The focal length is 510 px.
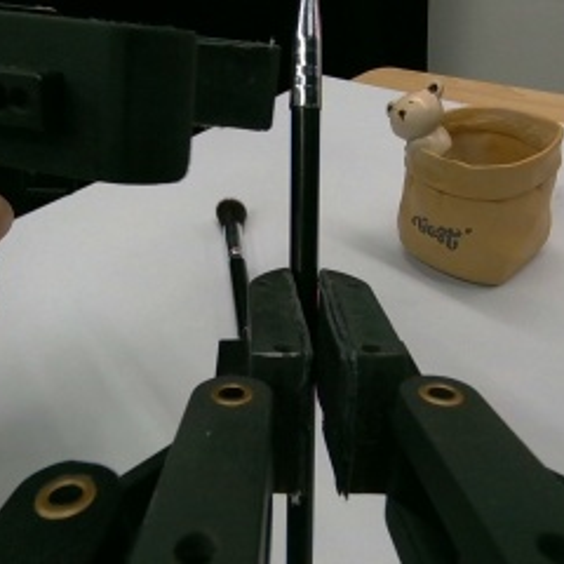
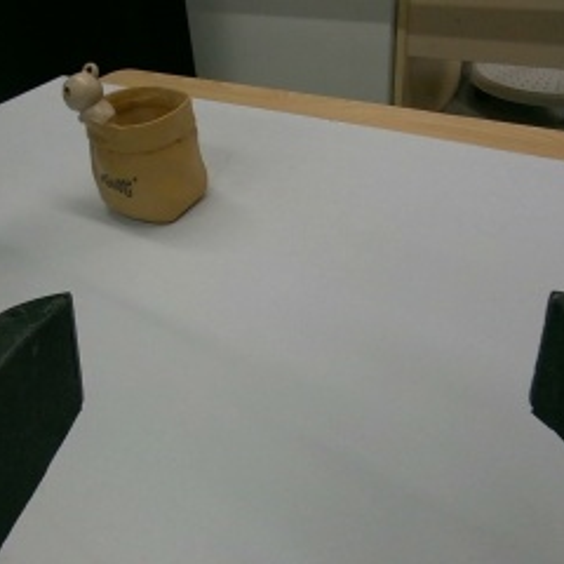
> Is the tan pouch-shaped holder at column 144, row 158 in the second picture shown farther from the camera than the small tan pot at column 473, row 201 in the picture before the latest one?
yes
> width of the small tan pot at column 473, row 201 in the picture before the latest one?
7.7 cm
